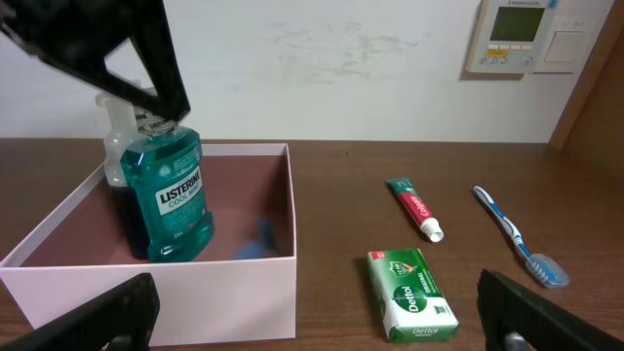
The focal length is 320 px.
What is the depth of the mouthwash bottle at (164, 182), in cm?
28.2
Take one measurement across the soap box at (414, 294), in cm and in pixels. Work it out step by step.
Physical size ≈ 5.5 cm
Edge pixels: (379, 305), (438, 288)
Apparent size = √((438 - 379)² + (305 - 288)²) = 61 px
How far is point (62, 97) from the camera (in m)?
0.565
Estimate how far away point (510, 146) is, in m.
0.647
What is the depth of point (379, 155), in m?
0.583
